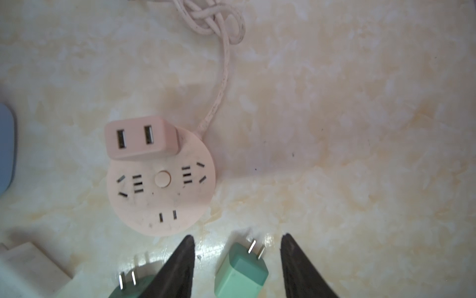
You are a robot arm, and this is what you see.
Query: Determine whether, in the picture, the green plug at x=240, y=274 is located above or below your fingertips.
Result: Below.
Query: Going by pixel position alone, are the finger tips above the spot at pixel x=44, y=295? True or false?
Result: True.
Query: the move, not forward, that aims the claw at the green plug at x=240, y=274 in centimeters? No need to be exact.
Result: right by 0; down by 9
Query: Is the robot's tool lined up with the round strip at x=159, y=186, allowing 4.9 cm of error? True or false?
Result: False.
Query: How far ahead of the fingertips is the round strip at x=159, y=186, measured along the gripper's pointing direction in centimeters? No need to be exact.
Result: 6
